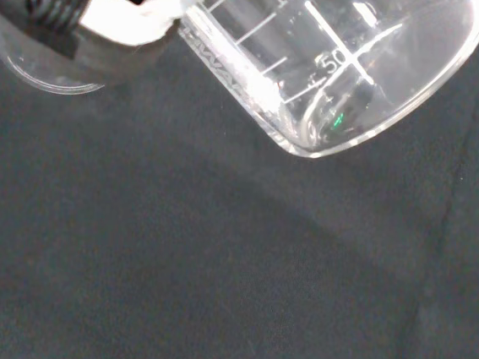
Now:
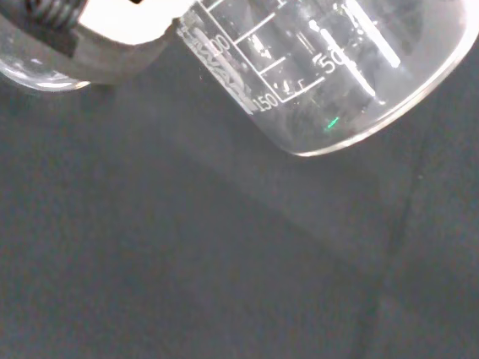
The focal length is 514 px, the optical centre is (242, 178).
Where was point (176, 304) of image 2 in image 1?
[194, 310]
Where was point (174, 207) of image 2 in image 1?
[191, 208]
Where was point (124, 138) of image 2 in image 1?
[139, 138]
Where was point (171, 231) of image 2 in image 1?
[188, 233]
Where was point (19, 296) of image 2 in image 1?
[29, 297]
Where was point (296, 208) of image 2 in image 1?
[323, 210]
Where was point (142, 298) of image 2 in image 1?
[157, 303]
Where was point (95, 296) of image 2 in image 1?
[108, 299]
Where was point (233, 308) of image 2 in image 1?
[256, 316]
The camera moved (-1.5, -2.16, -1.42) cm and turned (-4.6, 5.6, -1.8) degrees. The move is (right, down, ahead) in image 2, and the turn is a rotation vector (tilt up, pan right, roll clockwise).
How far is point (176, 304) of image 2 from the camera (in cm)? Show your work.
Match in image 1: (194, 310)
Lens distortion: small
Corrected for the turn = (194, 310) rotated by (4.6, -5.6, 1.8) degrees = (140, 266)
Parallax in y = 266 - 304 = -38 px
Pixels from centre = 266 - 178 = 88 px
Depth = (focal length · move down - pixels from centre · move ahead) / parallax = (514 · (-2.16) - 88 · (-1.42)) / (-38) = (-1110.24 - (-124.96)) / (-38) = -985.28 / (-38) = 25.9 cm
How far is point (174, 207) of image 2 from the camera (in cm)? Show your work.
Match in image 1: (191, 208)
Lens distortion: small
Corrected for the turn = (191, 208) rotated by (4.6, -5.6, 1.8) degrees = (139, 164)
Parallax in y = 164 - 207 = -43 px
Pixels from centre = 164 - 178 = -14 px
Depth = (focal length · move down - pixels from centre · move ahead) / parallax = (514 · (-2.16) - (-14) · (-1.42)) / (-43) = (-1110.24 - 19.88) / (-43) = -1130.12 / (-43) = 26.3 cm
